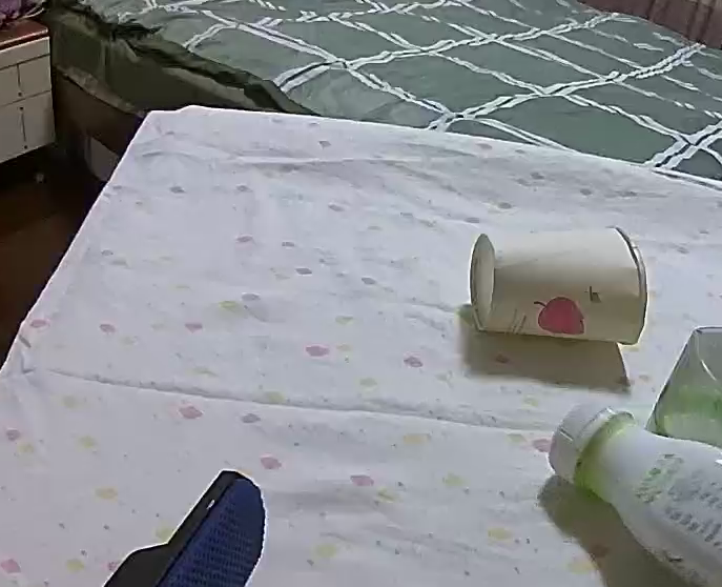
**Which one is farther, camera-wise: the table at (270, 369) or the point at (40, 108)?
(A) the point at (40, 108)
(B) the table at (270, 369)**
A

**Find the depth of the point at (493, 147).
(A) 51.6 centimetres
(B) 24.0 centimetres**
A

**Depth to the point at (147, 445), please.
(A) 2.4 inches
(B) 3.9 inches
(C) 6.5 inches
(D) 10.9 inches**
D

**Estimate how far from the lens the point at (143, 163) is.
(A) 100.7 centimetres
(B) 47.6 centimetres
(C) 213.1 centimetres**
B

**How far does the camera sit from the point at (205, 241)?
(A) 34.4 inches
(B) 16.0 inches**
B

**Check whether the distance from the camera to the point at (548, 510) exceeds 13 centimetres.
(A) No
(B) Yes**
B

